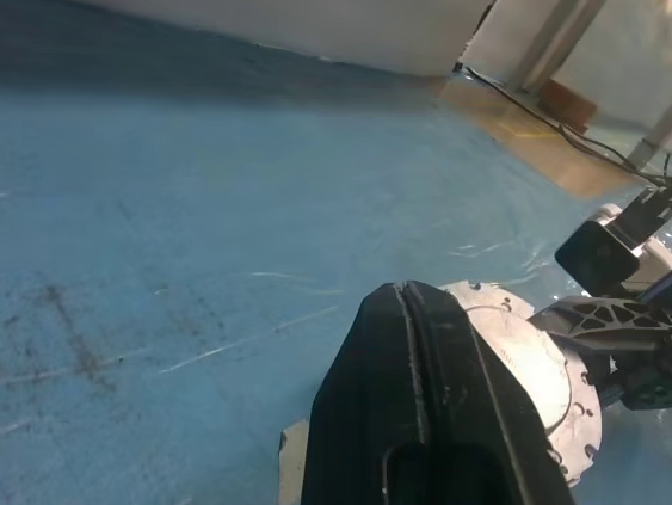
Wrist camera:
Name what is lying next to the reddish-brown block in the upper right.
Dark cables
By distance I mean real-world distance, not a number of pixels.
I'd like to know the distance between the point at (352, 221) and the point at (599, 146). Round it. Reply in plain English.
From the point at (352, 221) to the point at (599, 146) it is 93 cm.
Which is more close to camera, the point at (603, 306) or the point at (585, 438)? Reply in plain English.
Looking at the point at (603, 306) and the point at (585, 438), the camera sits closer to the point at (585, 438).
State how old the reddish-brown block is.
The photo can't show its age.
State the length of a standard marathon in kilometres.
About 42.2 km
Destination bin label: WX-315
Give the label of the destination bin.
WX-315
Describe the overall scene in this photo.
A scuffed blue surface fills most of the view, with a pale wall-like surface along the top. Black and silver-white mechanical parts reach in from the bottom and right. Dark cables and a reddish-brown block are near the upper right corner.
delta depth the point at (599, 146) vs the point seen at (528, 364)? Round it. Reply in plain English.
Subtracting the depth of the point seen at (528, 364) from that of the point at (599, 146) gives 85 cm.
